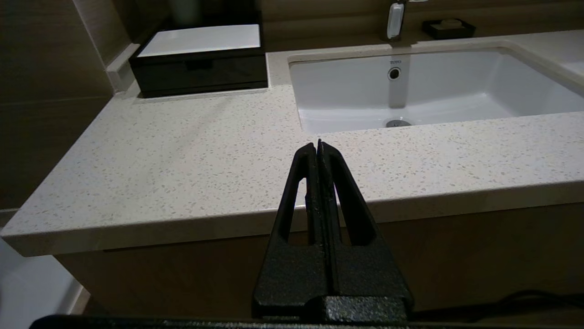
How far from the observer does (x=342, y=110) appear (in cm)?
70.3

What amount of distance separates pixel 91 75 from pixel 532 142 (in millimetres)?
657

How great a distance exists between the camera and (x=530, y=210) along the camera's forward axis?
350 mm

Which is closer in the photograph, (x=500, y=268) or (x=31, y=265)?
(x=500, y=268)

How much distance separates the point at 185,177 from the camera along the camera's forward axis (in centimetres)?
34.4

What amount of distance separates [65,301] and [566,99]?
3.029 ft

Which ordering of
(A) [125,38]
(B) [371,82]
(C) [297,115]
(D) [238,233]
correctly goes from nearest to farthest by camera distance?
(D) [238,233] < (C) [297,115] < (A) [125,38] < (B) [371,82]

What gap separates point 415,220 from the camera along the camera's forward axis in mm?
349

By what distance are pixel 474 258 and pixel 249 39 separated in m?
0.489

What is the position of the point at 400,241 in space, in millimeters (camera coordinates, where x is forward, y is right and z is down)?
(374, 136, 90)

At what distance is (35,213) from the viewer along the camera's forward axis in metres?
0.312

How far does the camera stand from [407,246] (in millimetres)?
382

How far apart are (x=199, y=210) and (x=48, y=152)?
489mm

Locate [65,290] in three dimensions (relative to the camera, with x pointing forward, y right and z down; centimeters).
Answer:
(49.2, -37.6, 19.9)

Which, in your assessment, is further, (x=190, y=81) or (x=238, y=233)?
(x=190, y=81)

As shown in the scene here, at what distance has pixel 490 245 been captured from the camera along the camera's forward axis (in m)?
0.400

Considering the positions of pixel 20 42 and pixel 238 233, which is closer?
pixel 238 233

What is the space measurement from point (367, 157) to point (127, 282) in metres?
0.347

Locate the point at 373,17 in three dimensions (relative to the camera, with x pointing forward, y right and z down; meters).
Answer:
(0.705, 0.194, -0.363)

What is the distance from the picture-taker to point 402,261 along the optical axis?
0.407 metres

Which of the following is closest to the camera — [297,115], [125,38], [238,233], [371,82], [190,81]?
[238,233]

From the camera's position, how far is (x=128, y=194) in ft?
1.069

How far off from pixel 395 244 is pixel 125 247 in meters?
0.327
